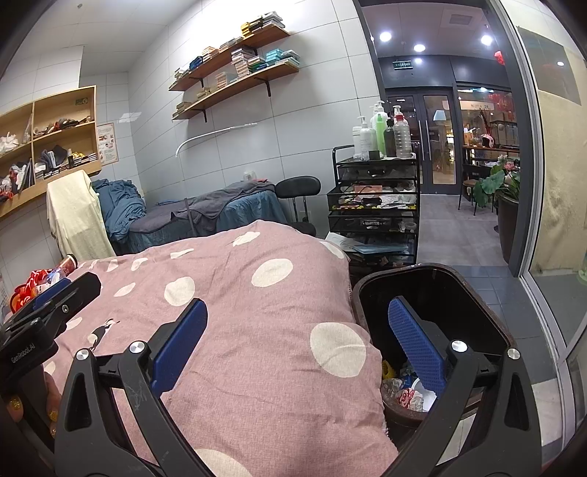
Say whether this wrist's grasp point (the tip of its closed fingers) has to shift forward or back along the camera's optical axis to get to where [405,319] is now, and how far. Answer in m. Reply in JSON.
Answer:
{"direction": "back", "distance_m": 0.039}

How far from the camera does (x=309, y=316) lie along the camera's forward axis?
0.254 metres

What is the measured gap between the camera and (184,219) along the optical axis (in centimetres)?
108.6

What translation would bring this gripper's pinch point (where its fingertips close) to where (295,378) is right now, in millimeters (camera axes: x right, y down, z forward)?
(-3, 87, 41)

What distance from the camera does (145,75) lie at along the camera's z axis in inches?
71.09

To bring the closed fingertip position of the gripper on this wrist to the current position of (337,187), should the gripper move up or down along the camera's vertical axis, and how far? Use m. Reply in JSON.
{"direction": "up", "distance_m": 0.232}

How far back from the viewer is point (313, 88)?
1.214 metres

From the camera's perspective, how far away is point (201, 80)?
1.518 metres

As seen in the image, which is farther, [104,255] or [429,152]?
[429,152]

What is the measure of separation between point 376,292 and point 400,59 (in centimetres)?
460.3

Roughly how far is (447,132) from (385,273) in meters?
4.292

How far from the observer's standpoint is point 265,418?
130mm

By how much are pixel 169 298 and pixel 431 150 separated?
4.496 meters

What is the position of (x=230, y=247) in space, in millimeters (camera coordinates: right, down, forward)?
(-150, 22, 487)

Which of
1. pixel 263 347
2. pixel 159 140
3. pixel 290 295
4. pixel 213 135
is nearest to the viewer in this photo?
pixel 263 347

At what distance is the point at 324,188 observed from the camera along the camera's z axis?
145.9cm

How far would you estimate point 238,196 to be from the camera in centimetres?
121.9

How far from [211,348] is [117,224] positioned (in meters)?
2.055

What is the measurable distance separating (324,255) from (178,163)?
2194mm

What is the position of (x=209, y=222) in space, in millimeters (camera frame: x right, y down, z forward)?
(-440, -74, 1070)

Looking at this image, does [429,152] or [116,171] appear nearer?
[116,171]

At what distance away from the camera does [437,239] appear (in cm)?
208.0

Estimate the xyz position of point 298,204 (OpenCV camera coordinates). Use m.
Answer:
(0.008, -0.220, 1.505)

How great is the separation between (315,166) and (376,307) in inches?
46.55

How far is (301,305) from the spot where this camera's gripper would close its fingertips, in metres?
0.146

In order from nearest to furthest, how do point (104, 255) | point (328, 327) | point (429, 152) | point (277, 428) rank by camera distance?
point (277, 428) → point (328, 327) → point (104, 255) → point (429, 152)

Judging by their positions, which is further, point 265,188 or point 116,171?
point 116,171
